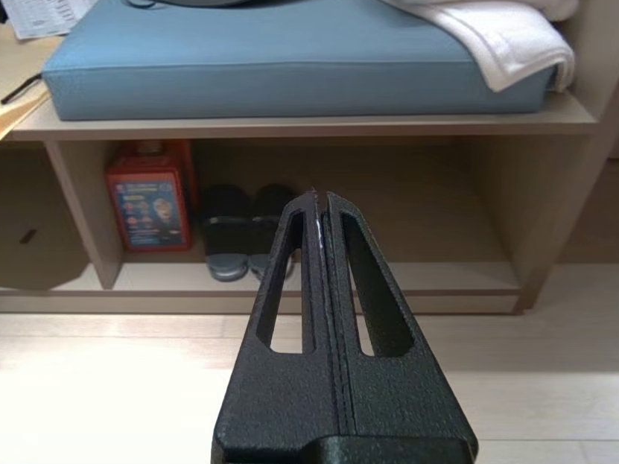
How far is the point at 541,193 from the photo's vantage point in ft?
2.83

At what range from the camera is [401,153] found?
1.25 metres

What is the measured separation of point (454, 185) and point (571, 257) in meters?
0.29

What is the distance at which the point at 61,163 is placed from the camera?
0.71 meters

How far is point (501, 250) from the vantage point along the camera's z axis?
3.306 ft

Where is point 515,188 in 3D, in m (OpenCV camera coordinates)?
(0.395, -0.085, 0.958)

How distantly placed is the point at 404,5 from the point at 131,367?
2.508ft

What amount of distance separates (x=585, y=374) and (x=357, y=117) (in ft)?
2.04

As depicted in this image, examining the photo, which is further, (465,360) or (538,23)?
(465,360)

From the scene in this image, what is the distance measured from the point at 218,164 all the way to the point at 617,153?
105.4 cm

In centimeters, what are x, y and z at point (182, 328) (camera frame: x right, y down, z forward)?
(-24.8, 18.8, 94.0)

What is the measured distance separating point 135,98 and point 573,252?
0.96 meters

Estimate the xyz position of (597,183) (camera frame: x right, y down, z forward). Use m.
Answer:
(0.732, -0.124, 1.279)

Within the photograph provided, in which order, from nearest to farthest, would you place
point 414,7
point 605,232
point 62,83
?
point 62,83, point 414,7, point 605,232

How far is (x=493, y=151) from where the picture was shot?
105.7cm

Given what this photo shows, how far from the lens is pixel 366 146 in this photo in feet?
4.13

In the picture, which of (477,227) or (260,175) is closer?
(477,227)

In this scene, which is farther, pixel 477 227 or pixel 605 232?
pixel 605 232

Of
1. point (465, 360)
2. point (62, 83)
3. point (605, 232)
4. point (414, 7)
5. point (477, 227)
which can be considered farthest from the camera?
point (605, 232)

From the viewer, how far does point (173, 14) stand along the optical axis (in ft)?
2.45

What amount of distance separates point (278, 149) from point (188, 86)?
0.59m

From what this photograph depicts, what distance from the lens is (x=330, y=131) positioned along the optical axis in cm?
70.1

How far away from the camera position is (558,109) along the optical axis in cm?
72.2
